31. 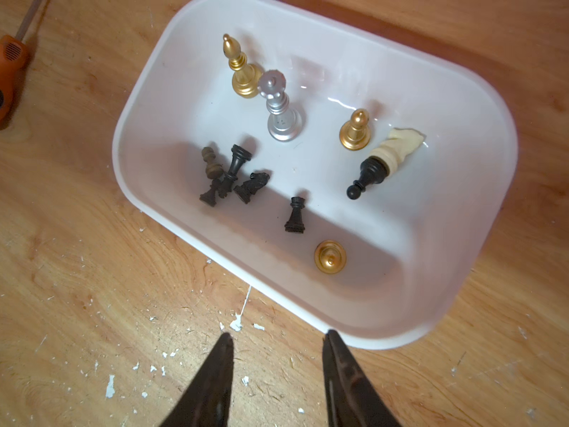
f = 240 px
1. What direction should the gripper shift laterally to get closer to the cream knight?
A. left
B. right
B
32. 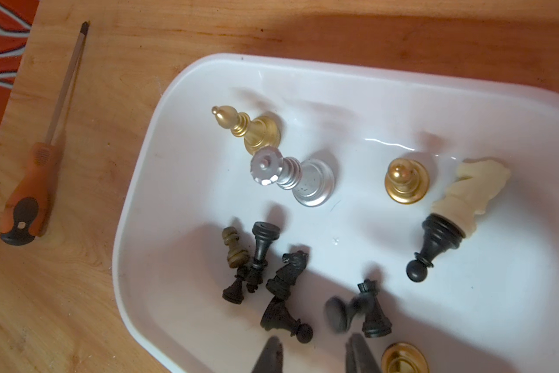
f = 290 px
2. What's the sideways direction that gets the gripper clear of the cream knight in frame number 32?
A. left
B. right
A
